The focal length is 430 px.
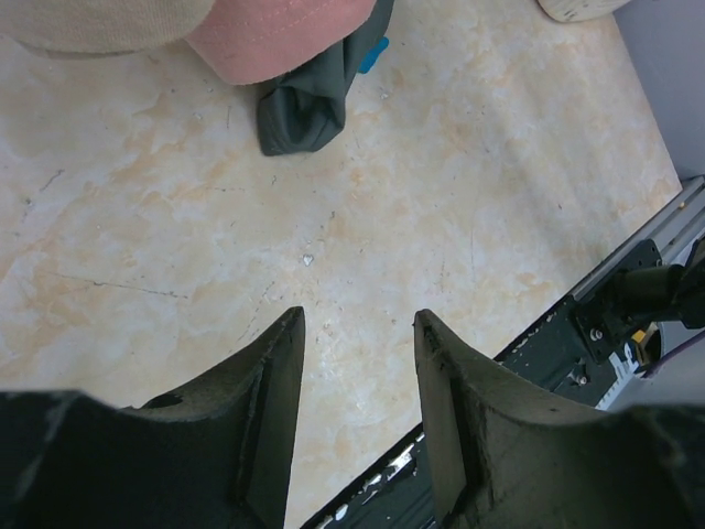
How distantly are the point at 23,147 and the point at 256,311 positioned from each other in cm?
17.3

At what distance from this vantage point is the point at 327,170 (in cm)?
35.2

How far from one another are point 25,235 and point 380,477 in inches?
11.58

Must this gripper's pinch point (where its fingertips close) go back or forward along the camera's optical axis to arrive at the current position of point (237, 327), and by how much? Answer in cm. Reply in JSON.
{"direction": "forward", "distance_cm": 15.1}

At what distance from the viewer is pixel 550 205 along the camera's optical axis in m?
0.48

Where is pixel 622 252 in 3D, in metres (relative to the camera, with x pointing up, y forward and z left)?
(0.015, 0.534, -0.332)

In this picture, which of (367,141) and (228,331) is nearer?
(228,331)

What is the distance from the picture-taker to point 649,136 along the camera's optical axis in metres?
0.61

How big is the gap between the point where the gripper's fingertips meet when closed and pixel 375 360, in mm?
209

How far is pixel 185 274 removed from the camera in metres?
0.29

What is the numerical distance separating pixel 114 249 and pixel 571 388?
17.41 inches

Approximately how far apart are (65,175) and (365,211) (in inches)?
8.35

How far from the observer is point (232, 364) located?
9.7cm

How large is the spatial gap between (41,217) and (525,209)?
425mm

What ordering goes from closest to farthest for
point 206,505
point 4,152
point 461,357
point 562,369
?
point 206,505
point 461,357
point 4,152
point 562,369

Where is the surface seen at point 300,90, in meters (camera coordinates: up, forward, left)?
(0.127, 0.314, 0.042)

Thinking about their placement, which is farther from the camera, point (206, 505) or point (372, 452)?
point (372, 452)

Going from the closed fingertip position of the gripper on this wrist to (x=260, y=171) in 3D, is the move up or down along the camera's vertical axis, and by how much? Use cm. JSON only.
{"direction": "up", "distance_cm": 9.0}

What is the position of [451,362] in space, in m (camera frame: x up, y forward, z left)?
(-0.022, 0.098, -0.021)

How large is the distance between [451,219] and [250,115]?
20.1cm

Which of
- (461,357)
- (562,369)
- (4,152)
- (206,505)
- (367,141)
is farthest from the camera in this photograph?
(562,369)

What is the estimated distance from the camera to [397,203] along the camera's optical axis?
381 millimetres

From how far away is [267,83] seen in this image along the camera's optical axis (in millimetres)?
334

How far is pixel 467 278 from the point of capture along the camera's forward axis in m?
0.41

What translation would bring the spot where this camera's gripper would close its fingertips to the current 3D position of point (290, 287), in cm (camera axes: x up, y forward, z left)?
(0.3, 17.4, 5.2)

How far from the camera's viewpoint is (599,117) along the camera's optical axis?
0.55m

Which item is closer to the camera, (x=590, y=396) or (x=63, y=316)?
(x=63, y=316)
